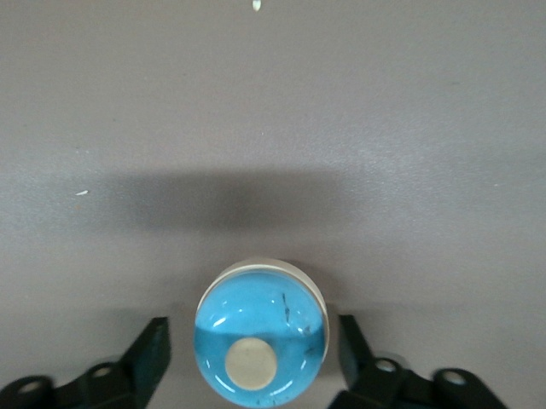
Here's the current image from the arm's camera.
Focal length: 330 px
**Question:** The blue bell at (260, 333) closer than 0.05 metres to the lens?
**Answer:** No.

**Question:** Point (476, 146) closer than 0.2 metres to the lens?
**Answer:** Yes.

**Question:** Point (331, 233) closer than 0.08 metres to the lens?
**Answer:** No.

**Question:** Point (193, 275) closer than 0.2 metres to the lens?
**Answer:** Yes.

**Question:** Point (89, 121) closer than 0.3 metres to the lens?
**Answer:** Yes.

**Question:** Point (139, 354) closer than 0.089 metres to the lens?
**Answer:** No.

